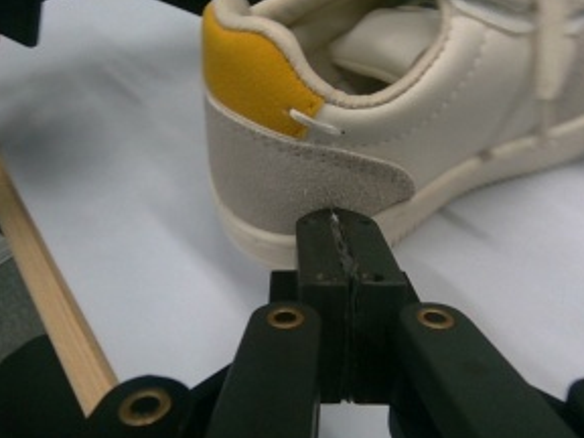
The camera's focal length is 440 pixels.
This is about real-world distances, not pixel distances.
Distance from the point at 382,248 to the point at 520,432? No need to be exact. Answer in a sentence.
Answer:
distance from the point at 520,432 to the point at 382,248 is roughly 42 mm
Which sits in front relative to the camera, the point at 153,335 or the point at 520,432? Answer in a sentence.
Answer:
For the point at 153,335 versus the point at 520,432, closer to the camera is the point at 520,432.
which one is more distant the point at 382,248 or the point at 126,217
Answer in a sentence.
Answer:
Given the point at 382,248 and the point at 126,217, the farther one from the lens is the point at 126,217.
